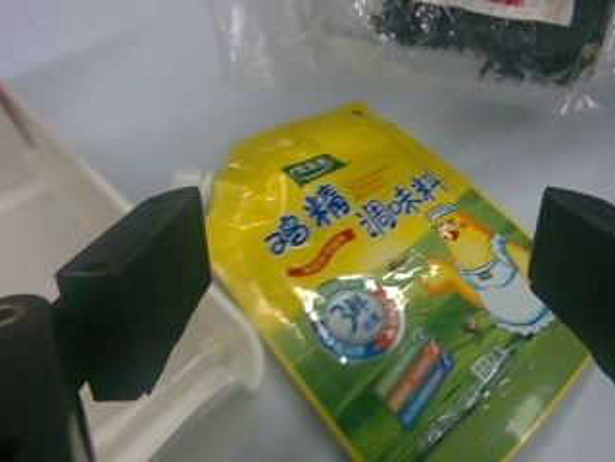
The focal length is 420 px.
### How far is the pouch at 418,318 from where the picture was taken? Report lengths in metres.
Roughly 0.178 metres.

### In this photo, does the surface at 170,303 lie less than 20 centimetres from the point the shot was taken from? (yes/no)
yes

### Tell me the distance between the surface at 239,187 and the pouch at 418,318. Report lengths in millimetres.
112 millimetres or so.

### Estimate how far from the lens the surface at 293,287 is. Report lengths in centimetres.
It's 18.9 centimetres away.

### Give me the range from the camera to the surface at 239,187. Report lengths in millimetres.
Its depth is about 221 millimetres.

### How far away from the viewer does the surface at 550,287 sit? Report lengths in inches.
Maybe 3.5 inches.

